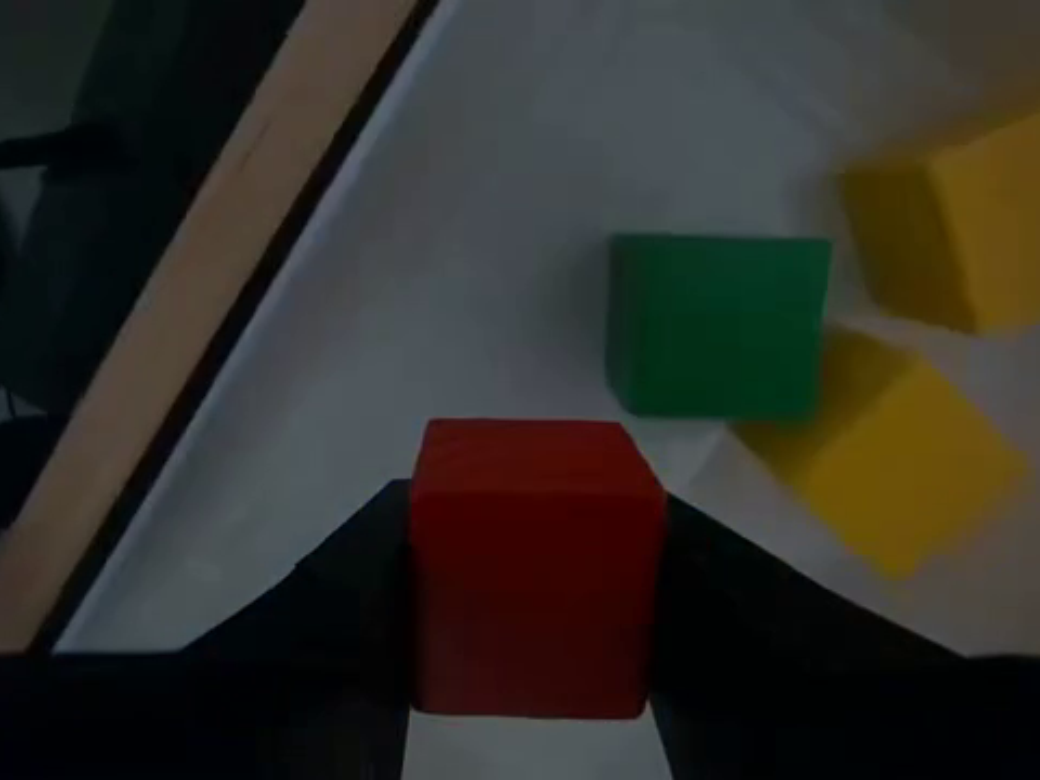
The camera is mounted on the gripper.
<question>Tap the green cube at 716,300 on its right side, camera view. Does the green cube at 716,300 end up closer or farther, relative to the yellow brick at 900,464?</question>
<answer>farther</answer>
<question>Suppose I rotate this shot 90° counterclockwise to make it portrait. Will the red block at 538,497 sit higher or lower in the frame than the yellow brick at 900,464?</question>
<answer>lower</answer>
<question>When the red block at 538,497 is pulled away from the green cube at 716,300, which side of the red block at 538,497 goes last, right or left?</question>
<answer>right</answer>
